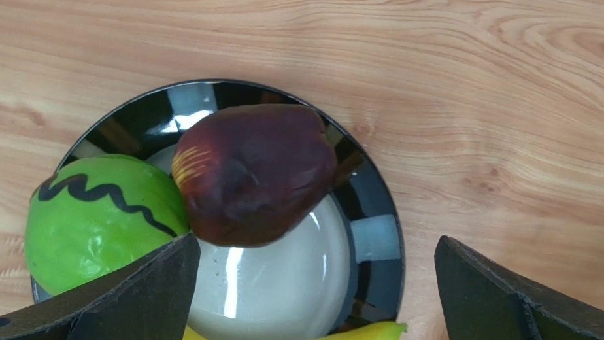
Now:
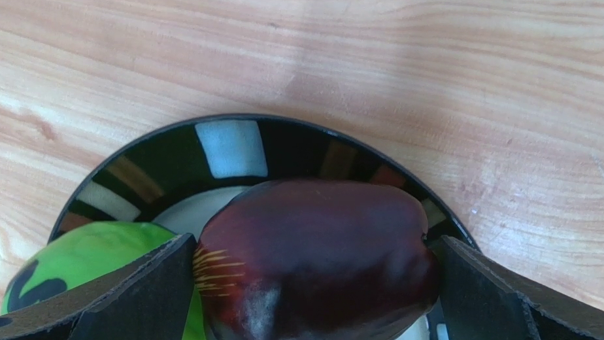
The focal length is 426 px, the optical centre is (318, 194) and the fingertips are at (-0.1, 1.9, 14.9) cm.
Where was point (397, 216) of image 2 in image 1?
[303, 117]
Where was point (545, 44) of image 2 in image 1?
[390, 33]
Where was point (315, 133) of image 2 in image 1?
[252, 88]
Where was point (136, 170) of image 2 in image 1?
[120, 130]
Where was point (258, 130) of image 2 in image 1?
[213, 90]
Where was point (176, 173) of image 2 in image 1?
[151, 130]
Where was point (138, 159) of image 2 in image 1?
[122, 120]
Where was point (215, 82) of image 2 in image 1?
[175, 71]
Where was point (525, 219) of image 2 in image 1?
[399, 146]
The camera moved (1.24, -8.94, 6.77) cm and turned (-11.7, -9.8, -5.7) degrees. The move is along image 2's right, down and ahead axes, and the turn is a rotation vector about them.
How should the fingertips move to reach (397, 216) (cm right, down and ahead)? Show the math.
Match in image 1: (303, 117)
Lens distortion: small
With the camera's turn undone = (303, 117) rotated by (11.7, 9.8, 5.7) degrees = (391, 23)
Parallax in y = 23 - 216 = -193 px
Pixels from centre = 23 - 194 = -171 px
Depth = (focal length * move down - pixels from centre * move ahead) / parallax = (426 * (-8.94) - (-171) * 6.77) / (-193) = (-3808.44 - (-1157.67)) / (-193) = -2650.77 / (-193) = 13.7 cm
Right of the camera = (x - centre x) * depth / focal length = (397 - 318) * 13.7 / 426 = 2.5 cm
Down from the camera = (y - centre y) * depth / focal length = (216 - 194) * 13.7 / 426 = 0.7 cm
From the fingertips = (right, down, depth) - fingertips = (2.5, 0.7, 13.7) - (-0.1, 1.9, 14.9) = (2.6, -1.2, -1.2) cm
Between the fingers? maybe
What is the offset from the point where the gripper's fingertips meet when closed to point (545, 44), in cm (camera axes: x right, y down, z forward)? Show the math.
Match in image 1: (390, 33)
Lens distortion: small
With the camera's turn undone = (390, 33) rotated by (11.7, 9.8, 5.7) degrees = (504, -75)
Parallax in y = -75 - 44 = -119 px
Pixels from centre = -75 - 194 = -269 px
Depth = (focal length * move down - pixels from centre * move ahead) / parallax = (426 * (-8.94) - (-269) * 6.77) / (-119) = (-3808.44 - (-1821.13)) / (-119) = -1987.31 / (-119) = 16.7 cm
Right of the camera ~ 9.0 cm
Down from the camera ~ -6.0 cm
From the fingertips = (right, down, depth) - fingertips = (9.0, -6.0, 16.7) - (-0.1, 1.9, 14.9) = (9.1, -7.9, 1.8) cm
Between the fingers? no
